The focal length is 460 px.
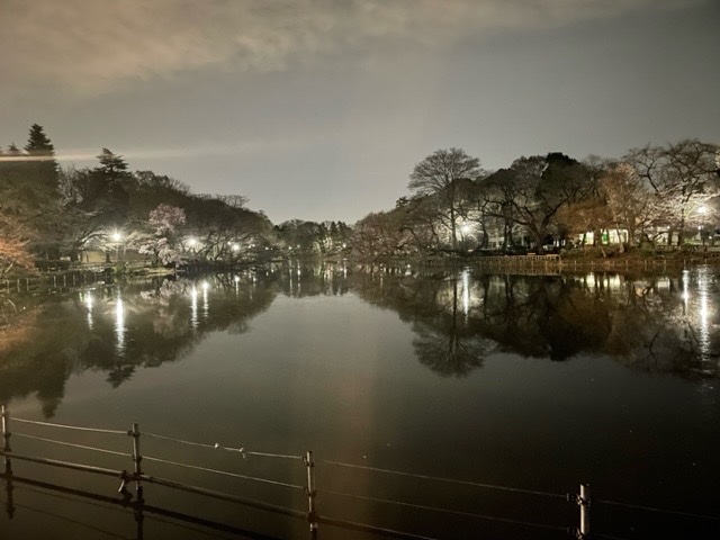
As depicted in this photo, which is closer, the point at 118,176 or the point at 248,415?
the point at 248,415

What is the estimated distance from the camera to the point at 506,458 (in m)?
6.37

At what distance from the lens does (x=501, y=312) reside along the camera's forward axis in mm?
19906

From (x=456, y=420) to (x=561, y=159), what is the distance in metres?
58.9

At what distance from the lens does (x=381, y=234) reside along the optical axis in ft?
235

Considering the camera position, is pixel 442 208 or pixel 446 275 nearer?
pixel 446 275

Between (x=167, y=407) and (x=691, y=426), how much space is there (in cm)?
915

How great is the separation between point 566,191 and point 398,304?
3330 cm

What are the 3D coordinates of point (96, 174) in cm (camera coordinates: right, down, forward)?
(-3657, -1318, 6319)

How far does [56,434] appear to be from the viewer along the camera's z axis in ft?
25.0

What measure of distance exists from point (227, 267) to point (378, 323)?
51.0 meters

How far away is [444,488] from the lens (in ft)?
18.7

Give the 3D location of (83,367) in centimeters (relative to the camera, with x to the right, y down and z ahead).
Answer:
(-727, 256, 1199)

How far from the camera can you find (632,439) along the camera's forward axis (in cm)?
690

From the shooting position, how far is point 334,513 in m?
5.18

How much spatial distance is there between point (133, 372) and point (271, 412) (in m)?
5.04

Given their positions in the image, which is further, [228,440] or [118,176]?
[118,176]

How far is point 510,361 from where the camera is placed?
11.7m

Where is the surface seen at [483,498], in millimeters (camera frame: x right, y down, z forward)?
(1468, 2727, 5430)

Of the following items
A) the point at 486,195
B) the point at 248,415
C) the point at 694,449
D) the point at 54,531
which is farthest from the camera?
the point at 486,195

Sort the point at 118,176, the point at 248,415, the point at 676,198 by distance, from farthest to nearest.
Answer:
1. the point at 118,176
2. the point at 676,198
3. the point at 248,415

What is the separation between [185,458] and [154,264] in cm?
5087

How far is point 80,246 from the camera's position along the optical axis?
50281 mm
